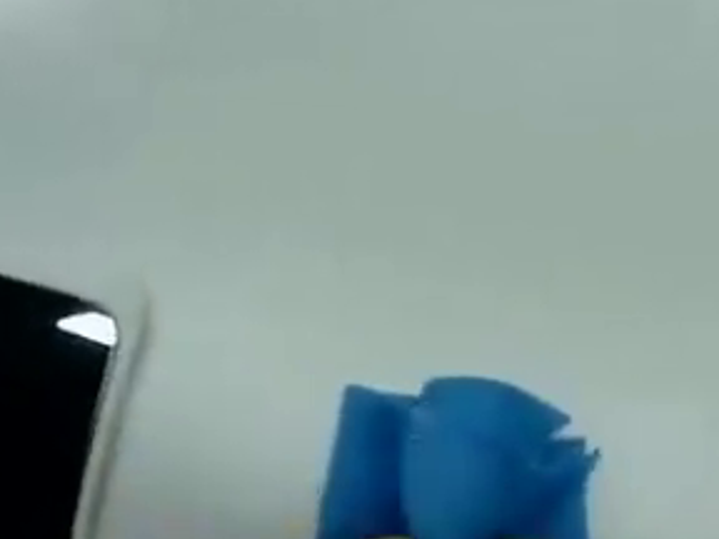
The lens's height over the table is 0.139 m.
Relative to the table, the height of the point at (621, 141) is 0.000 m.
